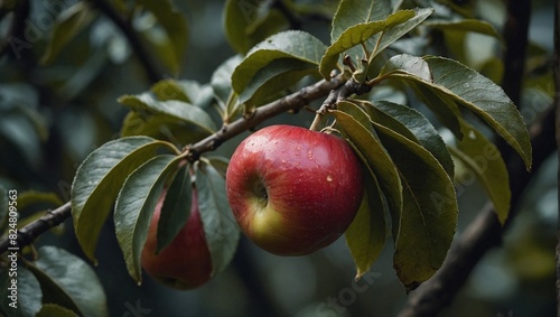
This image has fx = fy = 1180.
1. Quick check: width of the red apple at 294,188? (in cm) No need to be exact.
Somewhere near 7 cm.
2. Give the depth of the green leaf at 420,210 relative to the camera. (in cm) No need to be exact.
That's 65 cm.
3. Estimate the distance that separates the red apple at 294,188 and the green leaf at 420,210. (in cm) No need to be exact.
Straight line: 7 cm.
